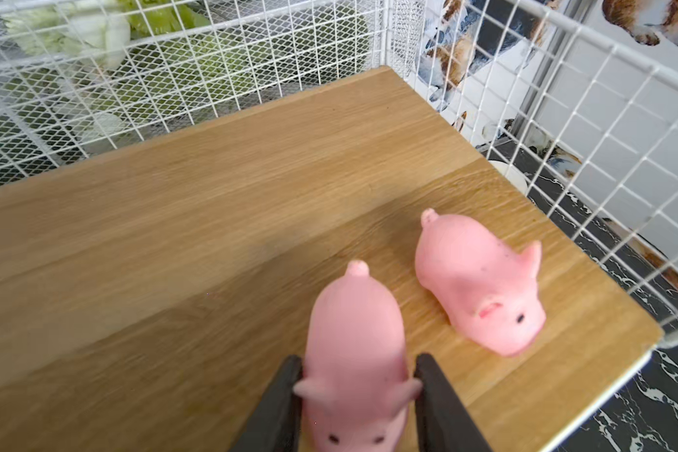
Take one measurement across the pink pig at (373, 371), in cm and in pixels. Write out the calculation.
Actual span ~ 2.9 cm
Endpoints: (304, 355), (421, 383)
Apparent span = sqrt((421 - 304)**2 + (383 - 355)**2) = 120 px
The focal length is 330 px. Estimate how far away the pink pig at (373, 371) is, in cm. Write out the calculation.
Depth = focal length * actual span / apparent span = 330 * 2.9 / 120 = 8.0 cm
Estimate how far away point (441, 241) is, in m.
0.11
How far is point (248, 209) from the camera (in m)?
0.15
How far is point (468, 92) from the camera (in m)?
0.64
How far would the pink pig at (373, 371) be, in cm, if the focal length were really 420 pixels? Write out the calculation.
Depth = focal length * actual span / apparent span = 420 * 2.9 / 120 = 10.2 cm
